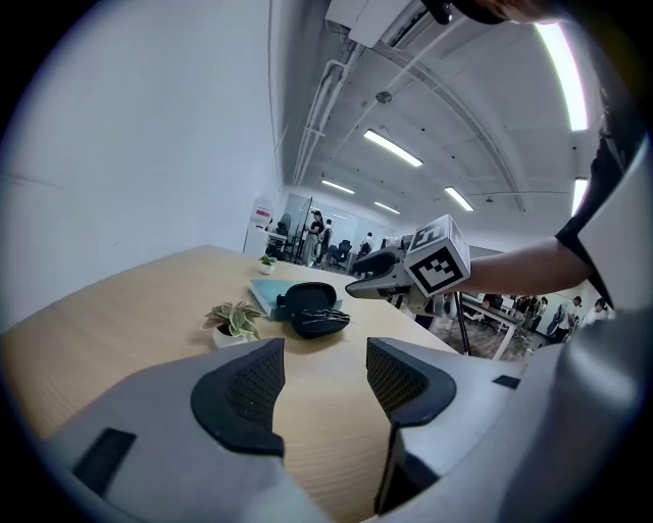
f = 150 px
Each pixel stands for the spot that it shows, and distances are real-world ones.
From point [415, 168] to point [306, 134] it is 10.4 feet.
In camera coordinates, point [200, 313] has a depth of 0.9 feet.
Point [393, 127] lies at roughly 8.3 feet from the camera.
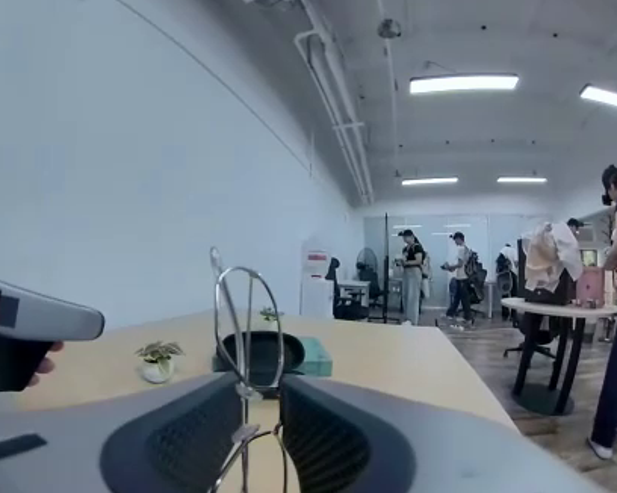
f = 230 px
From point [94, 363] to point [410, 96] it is 15.3 feet.
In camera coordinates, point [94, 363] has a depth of 1.0 feet.
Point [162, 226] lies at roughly 2.8 feet from the camera.
